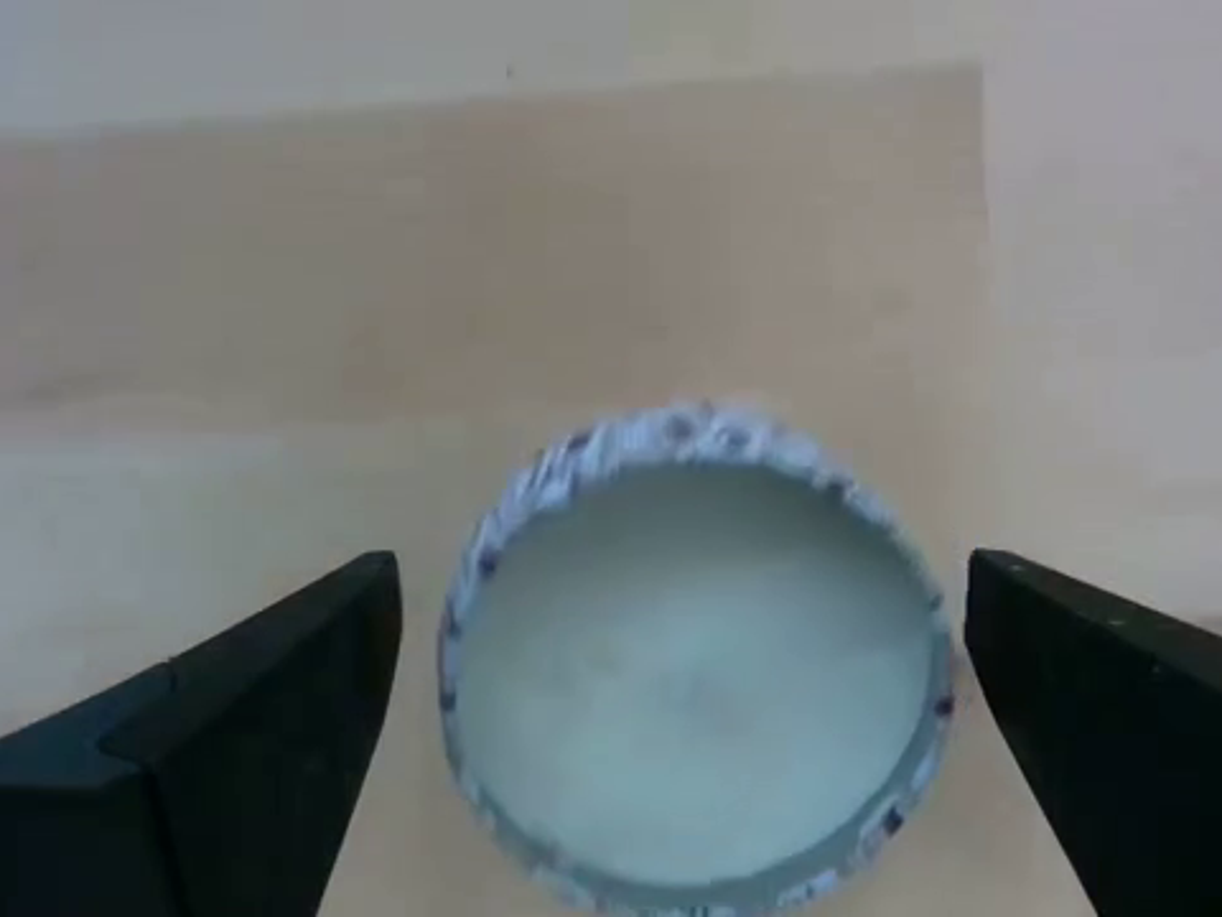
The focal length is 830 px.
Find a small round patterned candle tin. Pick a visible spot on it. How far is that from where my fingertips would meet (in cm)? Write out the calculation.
Where the fingertips would meet: pixel (705, 601), depth ≈ 10.9 cm
Small round patterned candle tin: pixel (693, 640), depth ≈ 9.5 cm
Forward = object depth - fingertip depth = 9.5 - 10.9 = -1.4 cm
Right of the fingertips ≈ -0.3 cm
Down from the fingertips ≈ 0.2 cm
Total distance = sqrt(forward^2 + right^2 + down^2) = sqrt((-1.4)^2 + (-0.3)^2 + 0.2^2) = 1.4 cm
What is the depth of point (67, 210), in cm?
12.2
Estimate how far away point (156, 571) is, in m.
0.13
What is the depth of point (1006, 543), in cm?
13.1
